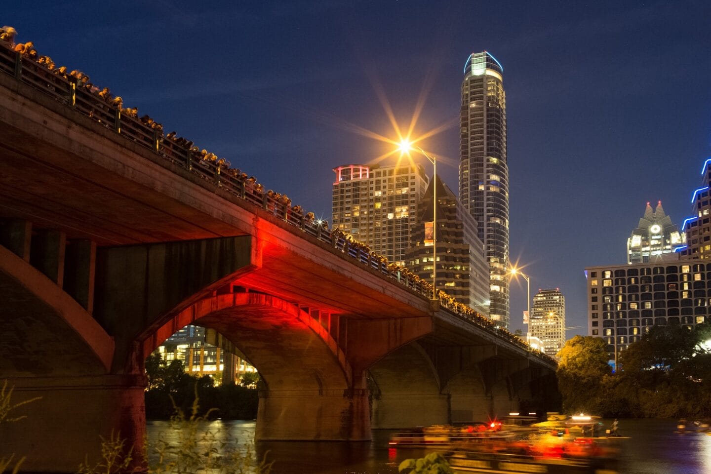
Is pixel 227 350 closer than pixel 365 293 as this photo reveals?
No

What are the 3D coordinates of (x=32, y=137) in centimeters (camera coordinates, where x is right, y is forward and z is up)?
(-831, 1930, 257)

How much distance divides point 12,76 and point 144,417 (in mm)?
15293

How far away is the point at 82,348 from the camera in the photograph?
28.2 m

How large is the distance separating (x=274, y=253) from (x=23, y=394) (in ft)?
38.9

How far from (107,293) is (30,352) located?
143 inches

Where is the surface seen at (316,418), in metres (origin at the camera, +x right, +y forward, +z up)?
(-2.87, 55.69, -13.46)

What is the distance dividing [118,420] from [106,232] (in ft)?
23.7

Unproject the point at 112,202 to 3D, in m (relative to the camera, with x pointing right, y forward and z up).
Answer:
(-8.14, 25.12, 1.16)

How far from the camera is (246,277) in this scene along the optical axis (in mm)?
38750

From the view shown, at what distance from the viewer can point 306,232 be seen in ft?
119

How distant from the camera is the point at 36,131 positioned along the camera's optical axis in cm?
1936

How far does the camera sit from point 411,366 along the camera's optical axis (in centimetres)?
7462

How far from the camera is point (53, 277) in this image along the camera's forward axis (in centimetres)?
2764

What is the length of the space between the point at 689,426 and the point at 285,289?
5419cm

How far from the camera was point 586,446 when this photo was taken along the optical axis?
32719 mm

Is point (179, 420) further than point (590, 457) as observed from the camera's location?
No

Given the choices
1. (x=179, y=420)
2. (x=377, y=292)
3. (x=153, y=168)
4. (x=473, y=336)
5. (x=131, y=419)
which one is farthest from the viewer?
(x=473, y=336)

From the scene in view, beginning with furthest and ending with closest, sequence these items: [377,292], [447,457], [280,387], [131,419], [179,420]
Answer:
[280,387]
[377,292]
[447,457]
[131,419]
[179,420]

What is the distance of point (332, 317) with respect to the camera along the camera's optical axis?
54906 mm

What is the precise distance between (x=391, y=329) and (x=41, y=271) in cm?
3230

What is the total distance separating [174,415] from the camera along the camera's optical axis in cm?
976
